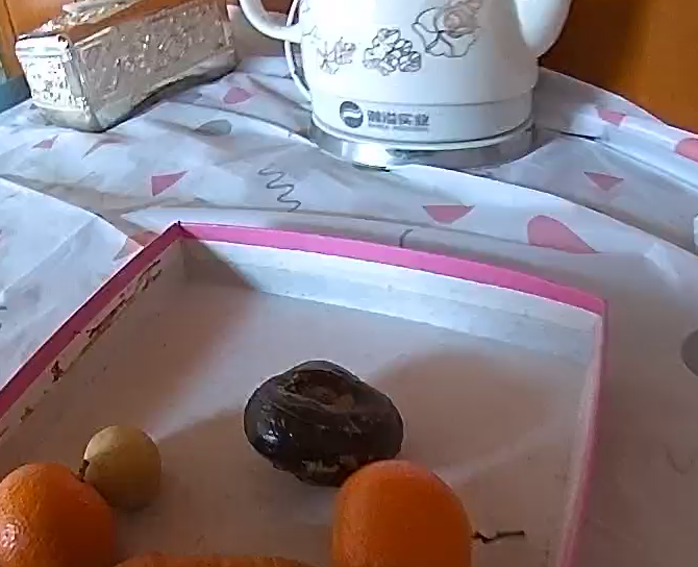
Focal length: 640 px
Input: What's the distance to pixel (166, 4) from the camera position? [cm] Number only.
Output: 51.4
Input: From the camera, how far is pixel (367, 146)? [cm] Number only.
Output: 39.1
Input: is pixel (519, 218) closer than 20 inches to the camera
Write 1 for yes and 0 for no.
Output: 1
